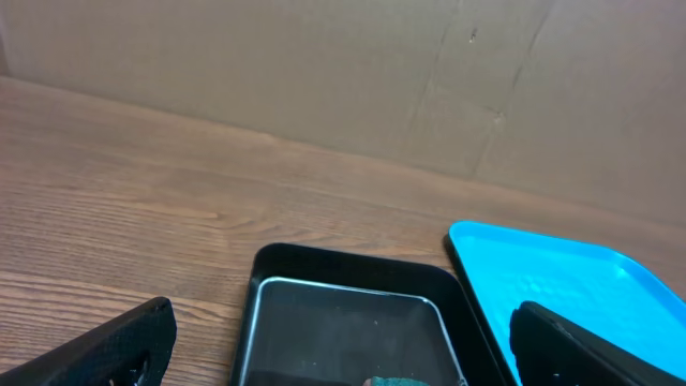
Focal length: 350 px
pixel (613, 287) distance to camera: 45 centimeters
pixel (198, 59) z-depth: 53 centimeters
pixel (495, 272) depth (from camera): 41 centimeters
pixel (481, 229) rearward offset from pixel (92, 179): 9 centimeters
